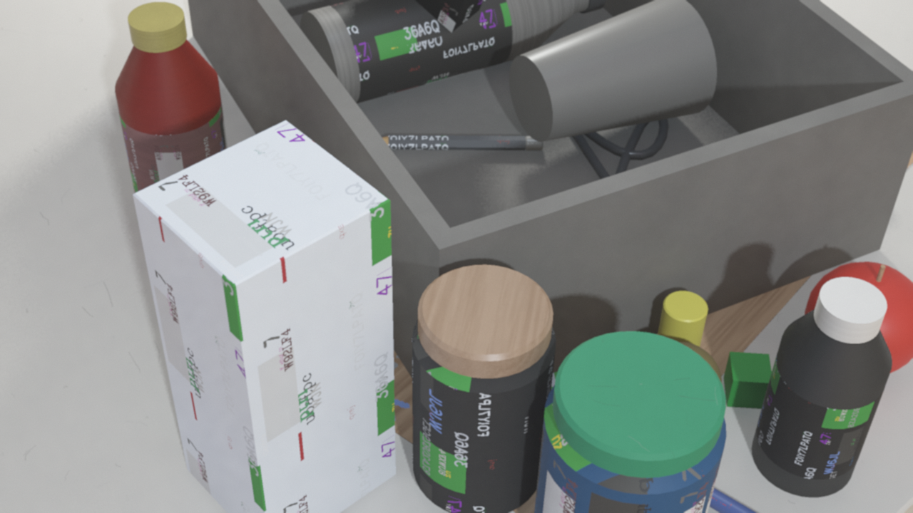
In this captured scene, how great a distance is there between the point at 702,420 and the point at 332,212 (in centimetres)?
17.4

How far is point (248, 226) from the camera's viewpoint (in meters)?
0.51

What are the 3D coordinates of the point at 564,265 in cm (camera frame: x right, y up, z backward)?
(5.4, -0.4, -64.5)

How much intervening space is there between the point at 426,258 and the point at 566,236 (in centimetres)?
7.2

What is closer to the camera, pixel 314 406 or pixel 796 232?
pixel 314 406

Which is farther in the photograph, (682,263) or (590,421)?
(682,263)

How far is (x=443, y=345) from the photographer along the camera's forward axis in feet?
1.82

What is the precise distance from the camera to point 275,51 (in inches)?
29.36

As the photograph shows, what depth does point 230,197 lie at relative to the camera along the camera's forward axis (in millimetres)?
523

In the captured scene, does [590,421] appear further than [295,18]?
No

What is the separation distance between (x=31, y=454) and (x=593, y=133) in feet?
1.32

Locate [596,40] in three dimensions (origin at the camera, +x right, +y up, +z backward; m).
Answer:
(0.087, 0.134, -0.796)

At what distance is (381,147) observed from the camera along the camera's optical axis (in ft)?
2.13

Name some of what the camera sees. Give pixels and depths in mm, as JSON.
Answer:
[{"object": "cube", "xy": [747, 379], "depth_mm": 673}, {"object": "bottle", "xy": [824, 391], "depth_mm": 592}]

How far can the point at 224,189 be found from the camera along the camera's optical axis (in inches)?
20.72

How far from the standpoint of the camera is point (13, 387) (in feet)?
2.25

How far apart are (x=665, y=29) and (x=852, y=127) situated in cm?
16.0

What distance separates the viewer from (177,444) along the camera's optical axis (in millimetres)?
660
